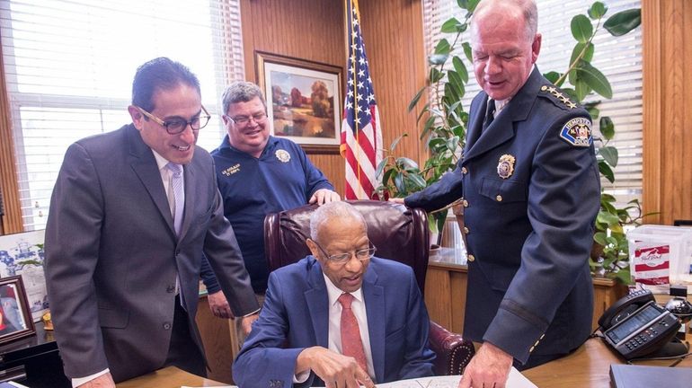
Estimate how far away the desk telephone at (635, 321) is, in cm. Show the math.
Edges: (614, 353), (663, 306)
True size parallel to the image plane ≈ 17.3 cm
Size in the image = √((663 − 614)² + (353 − 306)²) = 68 px
Focal length ≈ 460 px
Depth = focal length × true size ÷ size in the image = 460 × 17.3 ÷ 68 = 117.0 cm
